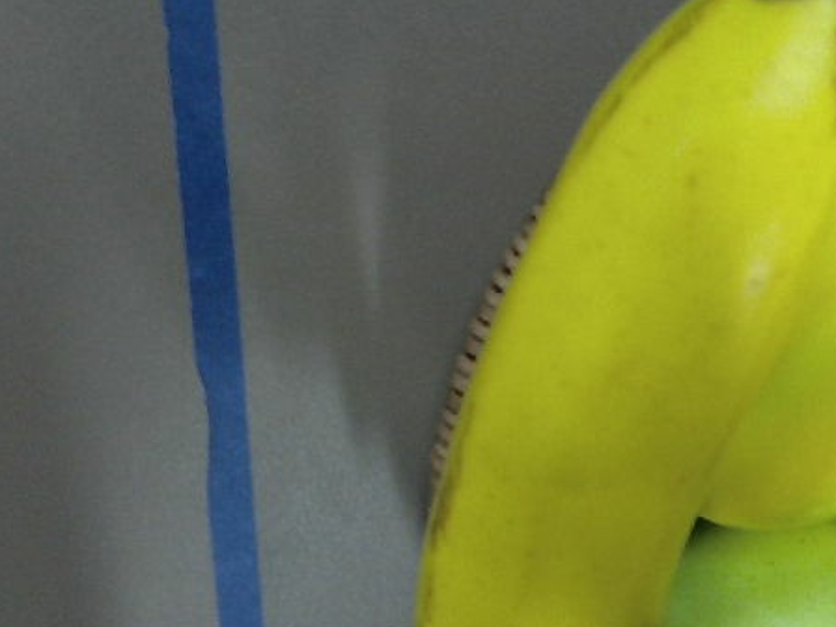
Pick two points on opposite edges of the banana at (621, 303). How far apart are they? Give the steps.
True span ≈ 3.5 cm
Endpoints: (521, 263), (772, 365)
Span in the image = sqrt((772 - 521)^2 + (365 - 263)^2) = 271 px
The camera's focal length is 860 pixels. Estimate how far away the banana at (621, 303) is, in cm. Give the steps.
Distance = focal length * true span / span in the image = 860 * 3.5 / 271 = 11.1 cm
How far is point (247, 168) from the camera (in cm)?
18.2
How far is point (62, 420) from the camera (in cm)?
18.6
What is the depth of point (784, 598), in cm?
15.5
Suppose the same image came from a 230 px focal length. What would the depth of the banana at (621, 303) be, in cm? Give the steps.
Distance = focal length * true span / span in the image = 230 * 3.5 / 271 = 3.0 cm
